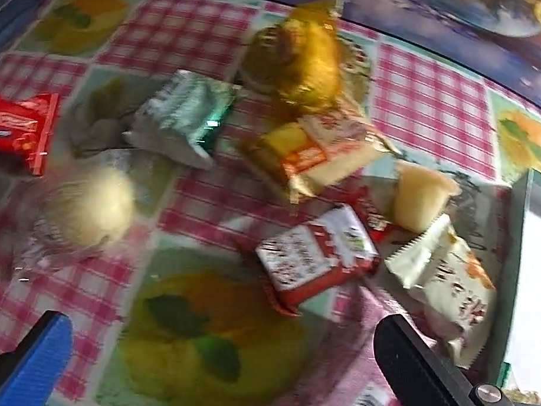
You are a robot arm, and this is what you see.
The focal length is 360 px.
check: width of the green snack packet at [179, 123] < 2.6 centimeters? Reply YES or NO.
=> NO
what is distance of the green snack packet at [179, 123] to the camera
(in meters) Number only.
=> 0.234
